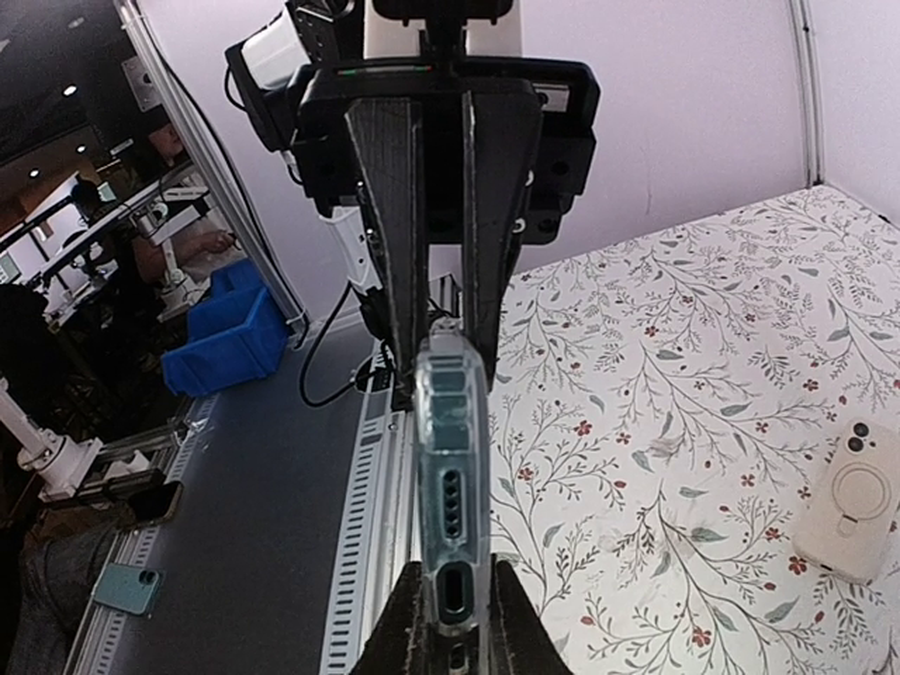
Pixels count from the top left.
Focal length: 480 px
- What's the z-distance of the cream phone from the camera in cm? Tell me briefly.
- Looks like 27 cm.
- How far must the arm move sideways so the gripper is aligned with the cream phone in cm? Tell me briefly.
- 31 cm to the right.
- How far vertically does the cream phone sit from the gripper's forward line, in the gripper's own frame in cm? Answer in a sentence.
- Move 16 cm down.
